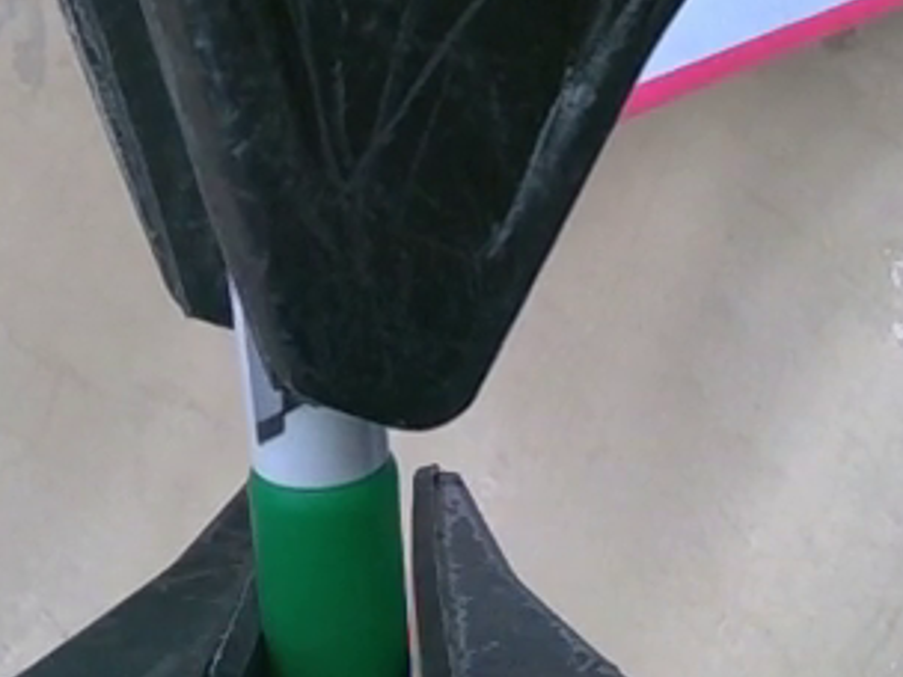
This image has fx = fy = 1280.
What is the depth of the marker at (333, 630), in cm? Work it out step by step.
Real size ≈ 1.1 cm
Edge pixels: (262, 636), (404, 625)
Apparent size = √((404 - 262)² + (636 - 625)²) = 142 px
Distance = focal length · real size / apparent size = 1280 · 1.1 / 142 = 9.9 cm
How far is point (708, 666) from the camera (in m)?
0.405
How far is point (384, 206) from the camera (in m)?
0.077
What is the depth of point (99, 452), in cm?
44.3
